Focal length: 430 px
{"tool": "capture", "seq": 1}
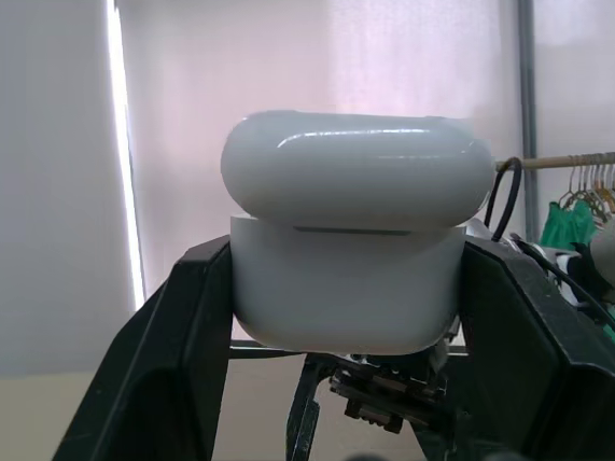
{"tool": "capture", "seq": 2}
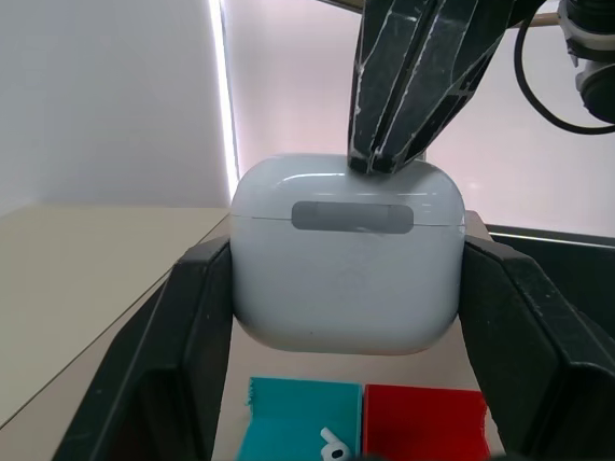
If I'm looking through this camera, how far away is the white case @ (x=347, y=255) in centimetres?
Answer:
8.6 centimetres
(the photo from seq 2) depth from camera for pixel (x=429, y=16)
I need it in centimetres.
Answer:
8.3 centimetres
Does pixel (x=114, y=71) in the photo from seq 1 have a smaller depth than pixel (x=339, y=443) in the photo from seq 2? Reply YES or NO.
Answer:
NO
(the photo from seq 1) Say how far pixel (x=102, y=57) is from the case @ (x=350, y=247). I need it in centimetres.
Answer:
105.3 centimetres
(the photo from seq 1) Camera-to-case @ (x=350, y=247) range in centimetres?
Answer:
8.6 centimetres
